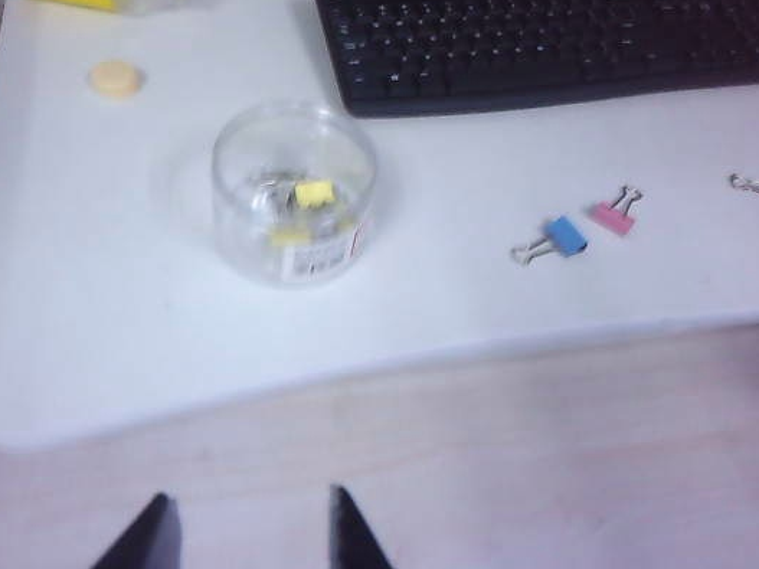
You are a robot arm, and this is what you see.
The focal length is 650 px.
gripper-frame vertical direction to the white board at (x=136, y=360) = down
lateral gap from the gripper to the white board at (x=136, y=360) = 9.4 cm to the left
